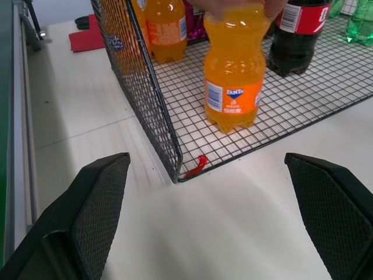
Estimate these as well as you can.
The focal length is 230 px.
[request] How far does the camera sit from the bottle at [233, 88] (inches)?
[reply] That's 8.8 inches.
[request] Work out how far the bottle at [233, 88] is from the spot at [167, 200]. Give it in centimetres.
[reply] Roughly 12.6 centimetres in a straight line.
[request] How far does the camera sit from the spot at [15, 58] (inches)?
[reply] 11.2 inches.
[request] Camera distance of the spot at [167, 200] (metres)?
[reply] Somewhere near 0.222 metres.
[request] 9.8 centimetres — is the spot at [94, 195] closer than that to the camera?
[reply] yes
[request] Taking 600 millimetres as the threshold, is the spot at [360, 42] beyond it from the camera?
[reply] no
